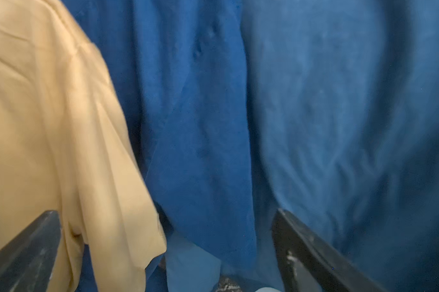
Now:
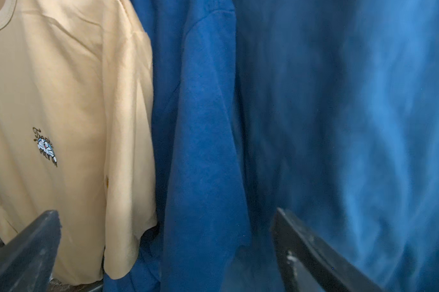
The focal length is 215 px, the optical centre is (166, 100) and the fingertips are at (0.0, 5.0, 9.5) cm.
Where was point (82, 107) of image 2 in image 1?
[18, 144]
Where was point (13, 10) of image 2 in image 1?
out of view
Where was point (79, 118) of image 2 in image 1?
[16, 157]
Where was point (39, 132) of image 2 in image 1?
out of view
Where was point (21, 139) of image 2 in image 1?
out of view
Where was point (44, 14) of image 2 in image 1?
out of view
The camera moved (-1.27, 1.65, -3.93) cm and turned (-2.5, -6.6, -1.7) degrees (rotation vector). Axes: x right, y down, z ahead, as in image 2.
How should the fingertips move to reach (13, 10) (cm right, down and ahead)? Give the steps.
In image 1: out of view, so can't triangulate
Depth ≈ 19.9 cm
Right of the camera ≈ -14.1 cm
Down from the camera ≈ -7.8 cm
Offset = (right, down, depth) − fingertips = (-14.1, -7.8, 19.9) − (0.0, 5.0, 9.5) = (-14.1, -12.8, 10.4) cm
Would closing now pinch that exact spot? no
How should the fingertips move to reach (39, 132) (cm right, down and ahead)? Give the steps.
In image 1: out of view, so can't triangulate
Depth ≈ 26.2 cm
Right of the camera ≈ -15.4 cm
Down from the camera ≈ 3.6 cm
Offset = (right, down, depth) − fingertips = (-15.4, 3.6, 26.2) − (0.0, 5.0, 9.5) = (-15.4, -1.4, 16.7) cm
Would closing now pinch that exact spot? no
